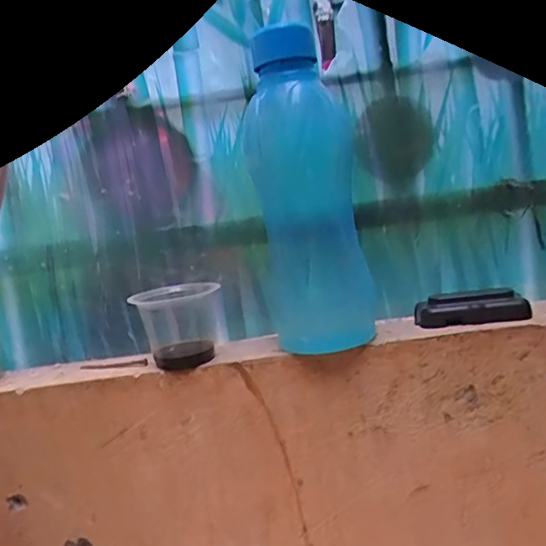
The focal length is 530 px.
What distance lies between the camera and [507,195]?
1.757ft

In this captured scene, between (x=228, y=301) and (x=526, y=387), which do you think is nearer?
(x=526, y=387)

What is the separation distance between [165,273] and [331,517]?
30.0cm

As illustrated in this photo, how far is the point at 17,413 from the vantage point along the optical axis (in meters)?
0.51

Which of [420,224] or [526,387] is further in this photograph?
[420,224]

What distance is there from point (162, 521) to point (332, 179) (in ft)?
1.25

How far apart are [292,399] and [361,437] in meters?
0.08

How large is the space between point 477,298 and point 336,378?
0.16m

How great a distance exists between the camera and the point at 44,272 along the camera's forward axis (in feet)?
1.83

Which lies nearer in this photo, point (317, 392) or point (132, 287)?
point (317, 392)

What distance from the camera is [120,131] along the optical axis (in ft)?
1.82

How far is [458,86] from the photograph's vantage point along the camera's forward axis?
1.732 feet

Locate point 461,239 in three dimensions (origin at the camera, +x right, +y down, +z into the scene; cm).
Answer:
(19.5, -3.4, 54.9)

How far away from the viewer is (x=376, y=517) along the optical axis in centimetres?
52.7

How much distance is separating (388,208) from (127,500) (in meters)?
0.40

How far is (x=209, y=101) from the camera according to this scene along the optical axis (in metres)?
0.55

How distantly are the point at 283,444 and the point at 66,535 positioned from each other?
23.7 centimetres

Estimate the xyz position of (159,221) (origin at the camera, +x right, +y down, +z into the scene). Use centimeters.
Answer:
(-12.1, -5.5, 56.5)

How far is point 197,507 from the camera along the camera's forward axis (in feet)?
1.72

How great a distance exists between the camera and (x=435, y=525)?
1.729ft

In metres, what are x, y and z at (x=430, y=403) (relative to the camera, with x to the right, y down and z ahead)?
(0.150, 0.124, 0.506)
